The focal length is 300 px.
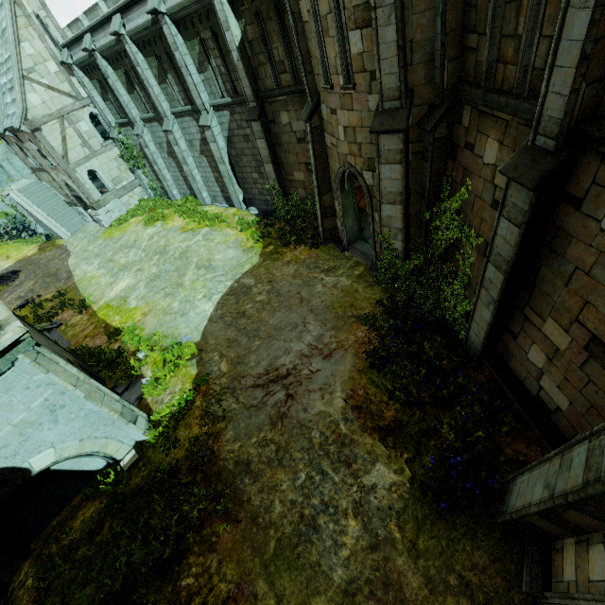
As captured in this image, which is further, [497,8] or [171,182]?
[171,182]

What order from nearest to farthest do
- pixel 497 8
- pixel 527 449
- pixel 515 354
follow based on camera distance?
pixel 497 8
pixel 527 449
pixel 515 354

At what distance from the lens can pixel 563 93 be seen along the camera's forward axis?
4297mm

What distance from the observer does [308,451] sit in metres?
8.02

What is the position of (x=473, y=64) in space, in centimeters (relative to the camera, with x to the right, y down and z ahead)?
(366, -509, 648)

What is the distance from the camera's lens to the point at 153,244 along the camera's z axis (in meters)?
18.9

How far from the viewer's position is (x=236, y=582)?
6.52 metres

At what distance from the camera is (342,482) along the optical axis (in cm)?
730

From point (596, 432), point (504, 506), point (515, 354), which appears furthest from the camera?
point (515, 354)

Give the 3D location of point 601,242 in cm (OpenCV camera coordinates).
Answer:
(469, -94, 474)

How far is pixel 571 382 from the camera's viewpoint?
6008 millimetres

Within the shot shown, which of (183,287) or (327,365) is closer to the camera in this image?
(327,365)

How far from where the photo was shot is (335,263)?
1335 centimetres

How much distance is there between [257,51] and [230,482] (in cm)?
1545

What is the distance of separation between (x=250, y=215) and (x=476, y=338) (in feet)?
47.8

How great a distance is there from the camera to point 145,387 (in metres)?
10.6

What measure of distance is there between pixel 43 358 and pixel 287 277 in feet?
28.5

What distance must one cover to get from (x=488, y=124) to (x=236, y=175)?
14.2 meters

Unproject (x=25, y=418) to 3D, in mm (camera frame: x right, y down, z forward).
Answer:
(-6241, 2614, 6828)

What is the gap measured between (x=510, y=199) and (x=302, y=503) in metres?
7.95

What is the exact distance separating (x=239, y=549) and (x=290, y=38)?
15980mm

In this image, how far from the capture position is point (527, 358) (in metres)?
7.09

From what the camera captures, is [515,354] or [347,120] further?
[347,120]
